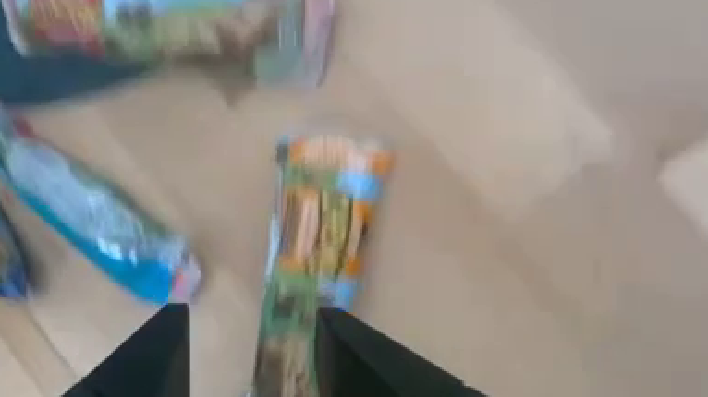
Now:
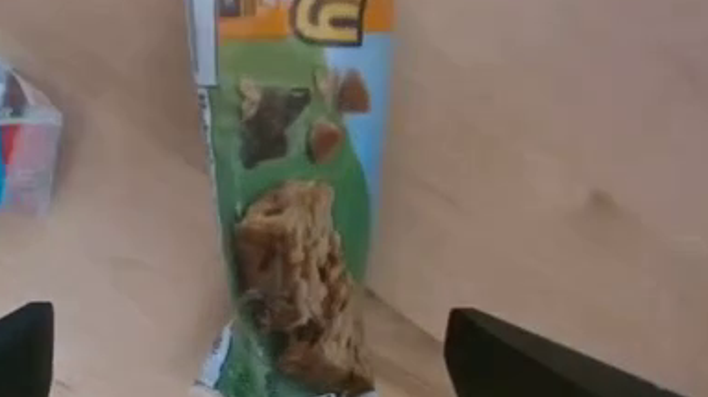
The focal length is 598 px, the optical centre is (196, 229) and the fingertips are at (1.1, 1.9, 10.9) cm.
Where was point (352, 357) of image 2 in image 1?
out of view
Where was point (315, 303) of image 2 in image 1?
[290, 394]
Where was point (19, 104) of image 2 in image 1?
[185, 262]
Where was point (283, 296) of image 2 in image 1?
[275, 385]
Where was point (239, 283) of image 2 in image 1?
[257, 373]
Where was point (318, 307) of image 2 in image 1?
out of view
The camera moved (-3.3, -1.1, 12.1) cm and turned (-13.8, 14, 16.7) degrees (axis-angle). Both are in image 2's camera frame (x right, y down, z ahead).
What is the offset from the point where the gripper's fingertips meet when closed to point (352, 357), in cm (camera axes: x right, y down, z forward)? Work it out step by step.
Match in image 1: out of view, so can't triangulate
Depth ≈ 11.5 cm
Right of the camera = (x - centre x) · depth / focal length = (352 - 196) · 11.5 / 598 = 3.0 cm
Down from the camera = (y - centre y) · depth / focal length = (357 - 229) · 11.5 / 598 = 2.5 cm
Offset = (right, down, depth) - fingertips = (3.0, 2.5, 11.5) - (1.1, 1.9, 10.9) = (1.9, 0.6, 0.6) cm
Between the fingers? yes
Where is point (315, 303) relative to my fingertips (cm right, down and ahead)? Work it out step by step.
Match in image 1: (290, 394)
Lens distortion: small
Without the rotation = (290, 394) rotated by (13.8, -14, -16.7) degrees = (165, 235)
Shift in x = 165 - 315 = -150 px
Pixels from centre = 165 - 196 = -31 px
Depth = (focal length · move right - pixels from centre · move ahead) / shift = (598 · (-3.3) - (-31) · 12.1) / (-150) = (-1973.4 - (-375.1)) / (-150) = -1598.3 / (-150) = 10.7 cm
Right of the camera = (x - centre x) · depth / focal length = (315 - 196) · 10.7 / 598 = 2.1 cm
Down from the camera = (y - centre y) · depth / focal length = (303 - 229) · 10.7 / 598 = 1.3 cm
Offset = (right, down, depth) - fingertips = (2.1, 1.3, 10.7) - (1.1, 1.9, 10.9) = (1.0, -0.6, -0.2) cm
Between the fingers? yes
